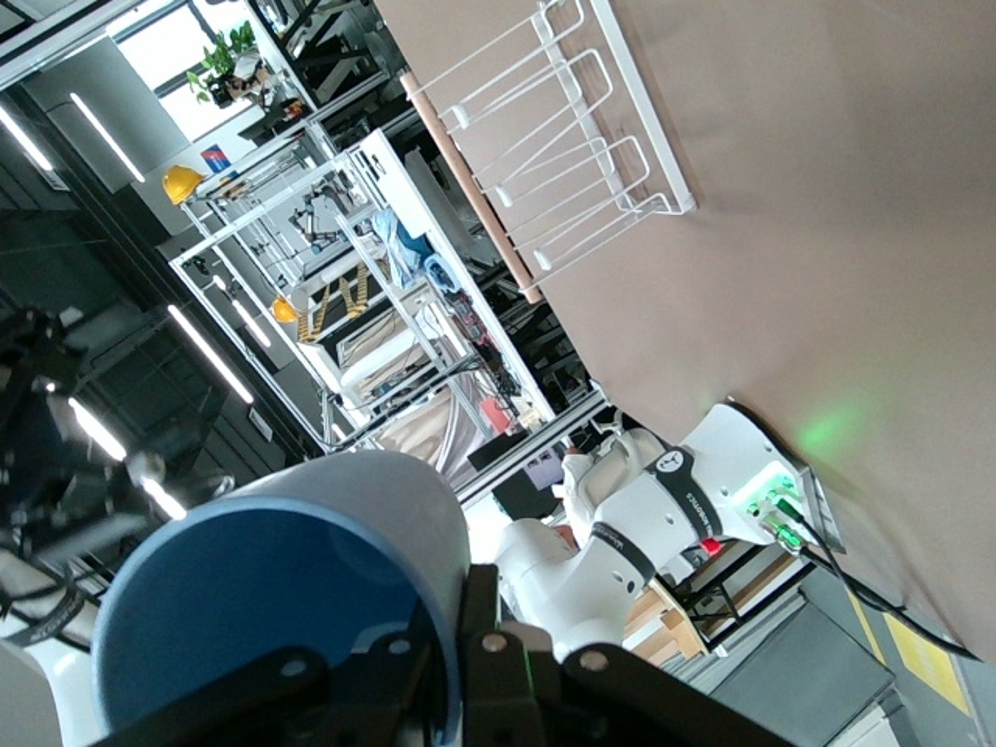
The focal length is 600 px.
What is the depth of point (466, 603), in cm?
13.8
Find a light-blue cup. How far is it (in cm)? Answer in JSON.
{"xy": [322, 553], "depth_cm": 20.8}
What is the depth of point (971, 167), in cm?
33.3
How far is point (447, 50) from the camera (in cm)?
97.1
